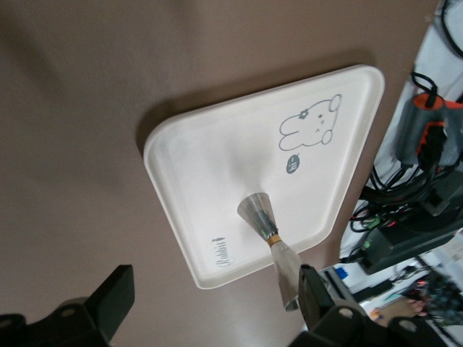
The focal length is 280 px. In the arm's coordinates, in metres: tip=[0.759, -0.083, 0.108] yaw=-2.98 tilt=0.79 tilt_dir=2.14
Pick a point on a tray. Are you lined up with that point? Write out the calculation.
Tray: at (195, 158)
Spot straight below the gripper: (171, 167)
Offset right in the image ≈ 0.022 m
Offset up in the image ≈ 0.002 m
Image right, in the arm's axes = (cos(yaw), sin(yaw)) = (cos(-2.98), sin(-2.98)) = (-0.987, -0.161)
Image up, in the arm's axes = (-sin(yaw), cos(yaw)) = (0.161, -0.987)
Move = offset right · image right + offset up · image up = 0.022 · (-0.987, -0.161) + 0.002 · (0.161, -0.987) = (-0.021, -0.006) m
Goal = tip + move = (0.759, -0.083) + (-0.021, -0.006) = (0.738, -0.089) m
Length of the move = √((-0.021)² + (-0.006)²) = 0.022 m
Lined up (within 0.02 m)? 0.022 ≥ 0.02, so no
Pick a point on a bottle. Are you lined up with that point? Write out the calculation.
Bottle: at (270, 235)
Spot straight below the gripper: (171, 167)
Offset right in the image ≈ 0.076 m
Offset up in the image ≈ -0.087 m
Image right, in the arm's axes = (cos(yaw), sin(yaw)) = (cos(-2.98), sin(-2.98)) = (-0.987, -0.161)
Image up, in the arm's axes = (-sin(yaw), cos(yaw)) = (0.161, -0.987)
Move = offset right · image right + offset up · image up = 0.076 · (-0.987, -0.161) + (-0.087) · (0.161, -0.987) = (-0.089, 0.074) m
Goal = tip + move = (0.759, -0.083) + (-0.089, 0.074) = (0.670, -0.009) m
Length of the move = √((-0.089)² + 0.074²) = 0.116 m
Lined up (within 0.02 m)? 0.116 ≥ 0.02, so no
